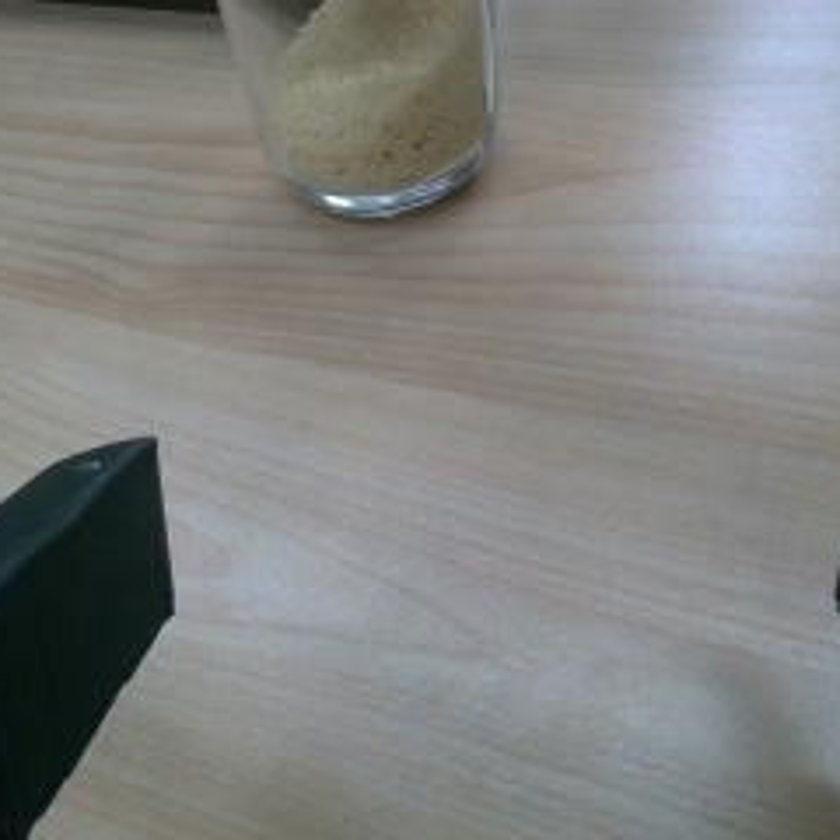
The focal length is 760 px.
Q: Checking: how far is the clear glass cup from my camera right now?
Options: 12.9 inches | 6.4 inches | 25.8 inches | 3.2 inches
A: 6.4 inches
